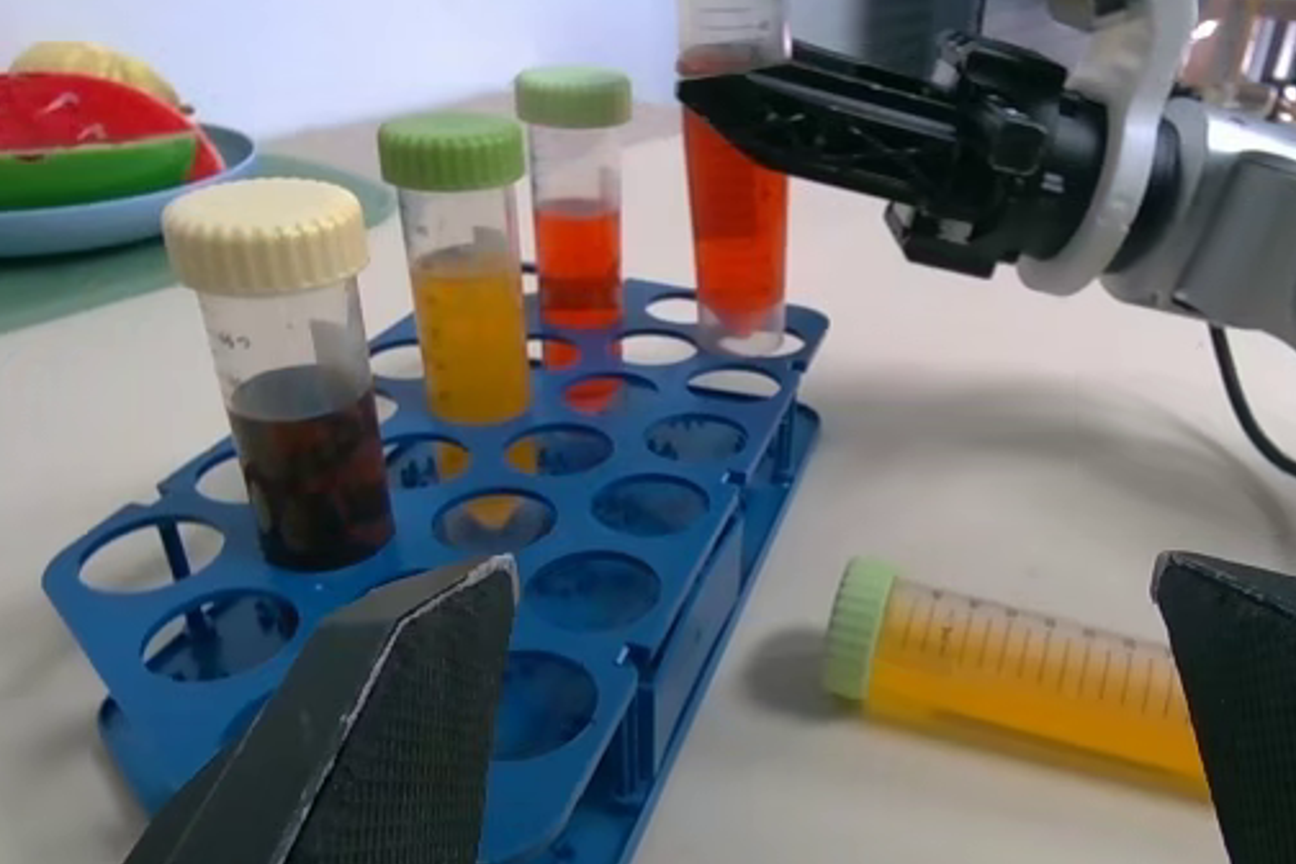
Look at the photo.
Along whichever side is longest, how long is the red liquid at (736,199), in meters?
around 0.058 meters

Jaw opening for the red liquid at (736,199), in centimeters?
around 2.9 centimeters

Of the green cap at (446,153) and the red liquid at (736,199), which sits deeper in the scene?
the red liquid

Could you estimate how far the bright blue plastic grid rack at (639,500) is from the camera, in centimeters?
around 25.6 centimeters

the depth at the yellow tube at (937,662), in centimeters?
around 24.3 centimeters

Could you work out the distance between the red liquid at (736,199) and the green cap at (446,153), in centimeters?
around 9.1 centimeters

